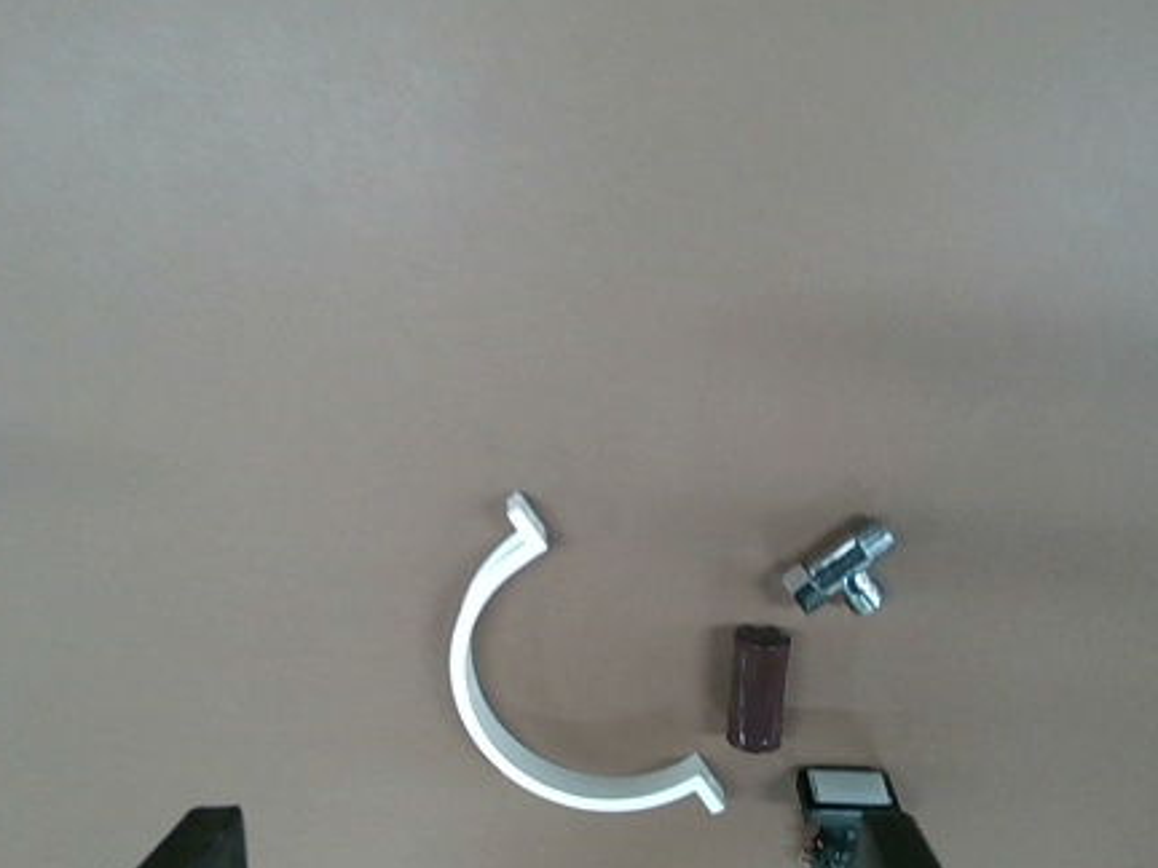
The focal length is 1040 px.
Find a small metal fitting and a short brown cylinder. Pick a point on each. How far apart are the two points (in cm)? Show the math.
Small metal fitting: at (843, 569), depth ≈ 52.1 cm
Short brown cylinder: at (757, 684), depth ≈ 53.1 cm
Gap across the image ≈ 7.3 cm
Depth gap = 53.1 - 52.1 = 1.0 cm
Straight-line distance = √(gap across the image² + depth gap²) = √(7.3² + 1.0²) = 7.4 cm
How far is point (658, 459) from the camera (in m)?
0.52
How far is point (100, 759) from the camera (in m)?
0.56
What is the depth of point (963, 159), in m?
0.49
